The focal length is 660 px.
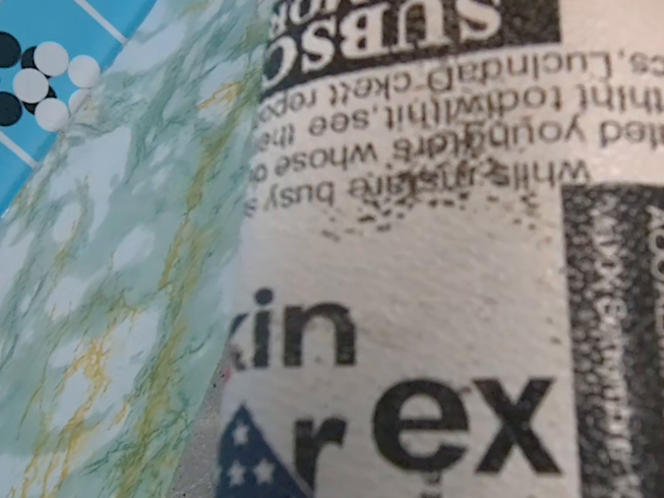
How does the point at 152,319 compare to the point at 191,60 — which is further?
the point at 191,60

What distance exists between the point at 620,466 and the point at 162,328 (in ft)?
1.174

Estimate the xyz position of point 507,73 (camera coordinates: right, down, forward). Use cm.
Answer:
(2.1, -2.0, 7.7)

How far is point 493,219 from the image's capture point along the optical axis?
7.4cm

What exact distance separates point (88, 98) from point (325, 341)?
544mm

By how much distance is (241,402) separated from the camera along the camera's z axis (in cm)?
8.2

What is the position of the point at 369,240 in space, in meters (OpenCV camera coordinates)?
(0.005, -0.001, 0.079)

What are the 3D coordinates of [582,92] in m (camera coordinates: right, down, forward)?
(0.030, -0.017, 0.075)

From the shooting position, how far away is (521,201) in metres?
0.073

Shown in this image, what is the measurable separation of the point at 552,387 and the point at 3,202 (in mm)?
600

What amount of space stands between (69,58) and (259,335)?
1.878 ft

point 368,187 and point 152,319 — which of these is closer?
point 368,187

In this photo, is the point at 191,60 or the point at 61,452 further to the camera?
the point at 191,60

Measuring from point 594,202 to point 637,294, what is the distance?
0.036ft

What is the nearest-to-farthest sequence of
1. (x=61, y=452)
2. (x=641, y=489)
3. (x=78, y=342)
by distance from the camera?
(x=641, y=489) → (x=61, y=452) → (x=78, y=342)

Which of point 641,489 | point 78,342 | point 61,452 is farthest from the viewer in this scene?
point 78,342

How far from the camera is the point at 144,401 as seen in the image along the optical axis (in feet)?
1.266

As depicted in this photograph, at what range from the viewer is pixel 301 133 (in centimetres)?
8.7

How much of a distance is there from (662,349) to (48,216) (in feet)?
1.673

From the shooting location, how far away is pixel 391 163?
80 mm

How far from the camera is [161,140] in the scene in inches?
19.18

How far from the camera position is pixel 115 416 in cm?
39.3

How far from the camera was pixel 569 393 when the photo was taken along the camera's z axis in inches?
2.68
